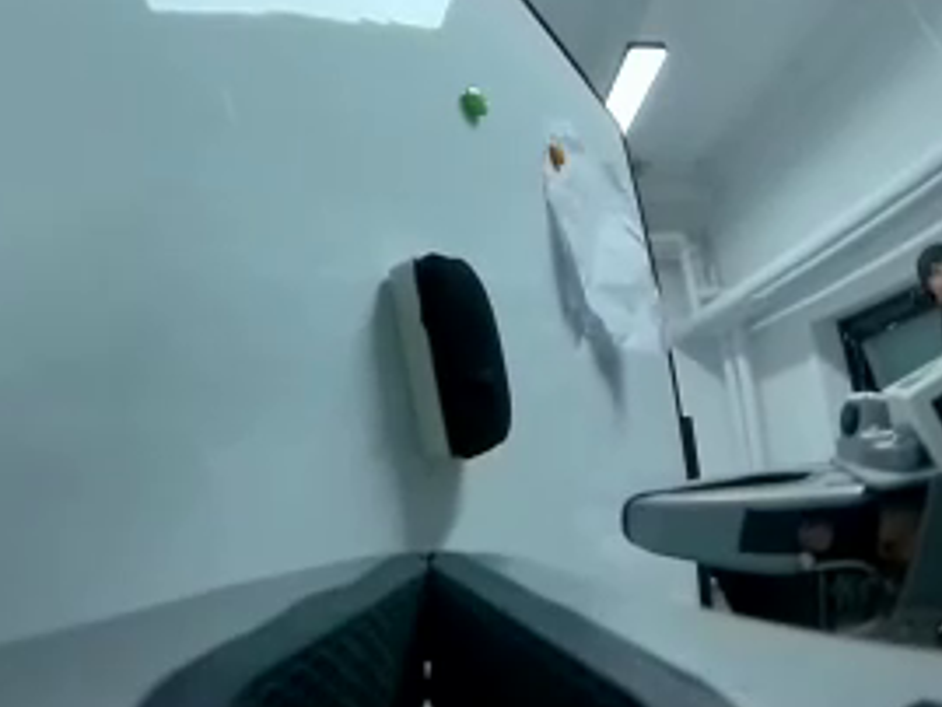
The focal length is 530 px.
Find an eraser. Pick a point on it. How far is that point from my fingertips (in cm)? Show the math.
Where the fingertips would meet: at (462, 543), depth ~ 11.0 cm
Eraser: at (453, 358), depth ~ 28.2 cm
Ahead = object depth - fingertip depth = 28.2 - 11.0 = 17.2 cm
Right of the fingertips ~ 0.7 cm
Down from the fingertips ~ -2.2 cm
Distance = sqrt(ahead**2 + right**2 + down**2) = sqrt(17.2**2 + 0.7**2 + (-2.2)**2) = 17.4 cm
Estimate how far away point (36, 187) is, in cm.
16.7
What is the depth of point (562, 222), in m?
0.552
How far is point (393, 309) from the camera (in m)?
0.307
